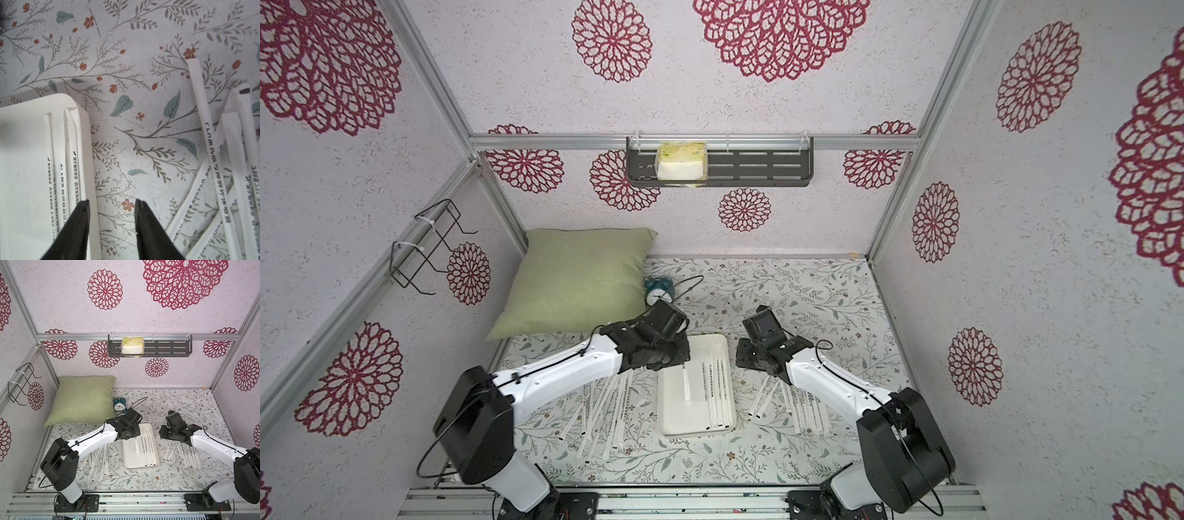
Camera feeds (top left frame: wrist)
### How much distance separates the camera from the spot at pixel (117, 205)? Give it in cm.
18.3

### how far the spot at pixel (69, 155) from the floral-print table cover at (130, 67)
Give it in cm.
13.9

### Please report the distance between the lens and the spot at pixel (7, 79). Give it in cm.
22.3

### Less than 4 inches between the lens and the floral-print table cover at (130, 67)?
No

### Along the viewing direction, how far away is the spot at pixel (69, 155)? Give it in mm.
196

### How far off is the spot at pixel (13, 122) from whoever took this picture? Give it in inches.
8.3

